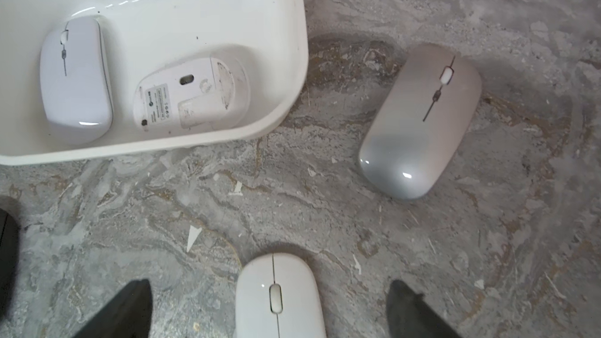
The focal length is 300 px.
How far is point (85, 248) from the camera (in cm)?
24.7
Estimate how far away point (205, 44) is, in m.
0.271
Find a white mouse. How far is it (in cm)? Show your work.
Location: (73, 69)
Opposite edges: (40, 86), (108, 76)
Size in pixels = sqrt((108 - 40)**2 + (86 - 76)**2) = 69 px
True size ~ 6.0 cm
Distance = focal length * true size / size in pixels = 300 * 6.0 / 69 = 26.1 cm
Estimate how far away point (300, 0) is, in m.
0.197
